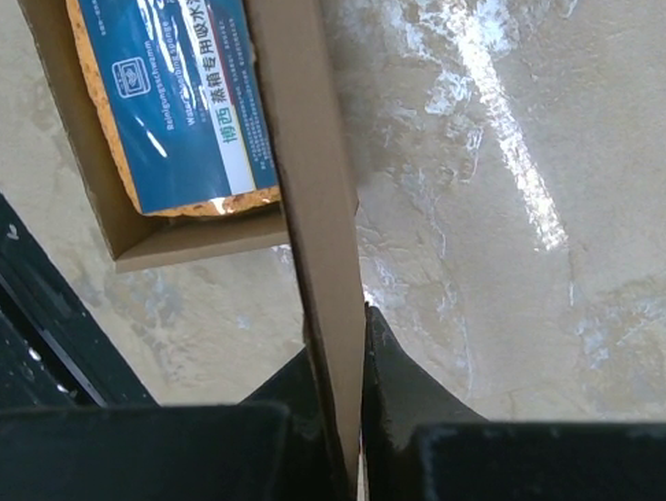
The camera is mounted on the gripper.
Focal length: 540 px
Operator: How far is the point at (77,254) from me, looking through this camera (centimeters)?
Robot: Approximately 28.0 centimeters
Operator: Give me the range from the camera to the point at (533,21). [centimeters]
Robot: Approximately 21.9 centimeters
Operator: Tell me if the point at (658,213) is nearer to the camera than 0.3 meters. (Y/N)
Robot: Y
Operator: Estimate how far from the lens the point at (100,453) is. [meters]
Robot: Approximately 0.033 meters
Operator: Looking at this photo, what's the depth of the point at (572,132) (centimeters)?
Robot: Approximately 23.2 centimeters
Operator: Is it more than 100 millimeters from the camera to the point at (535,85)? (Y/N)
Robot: Y
